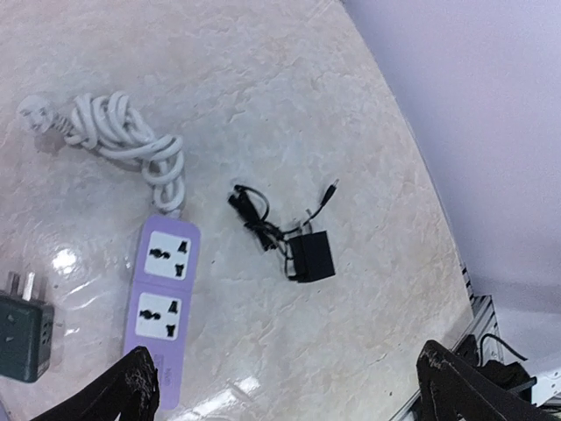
To reach the purple power strip, which is stationary, would the black cube adapter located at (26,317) move closer to the camera or farther from the camera? Farther.
On the screen, to get to the purple power strip, which vertical direction does the black cube adapter need to take? Up.
Toward the black cube adapter: must the purple power strip shift left or right in the frame? Left.
